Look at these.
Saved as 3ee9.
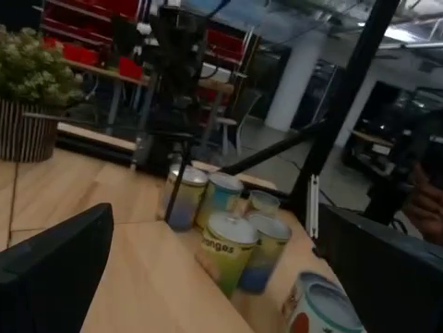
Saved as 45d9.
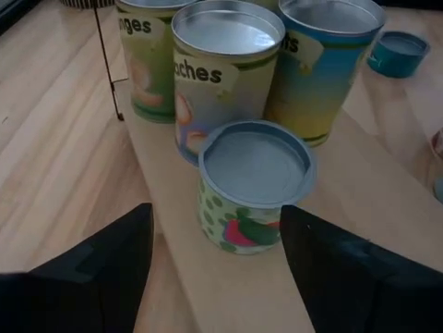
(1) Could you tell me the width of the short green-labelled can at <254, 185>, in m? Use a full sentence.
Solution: Side to side, the width of the short green-labelled can at <254, 185> is about 0.06 m.
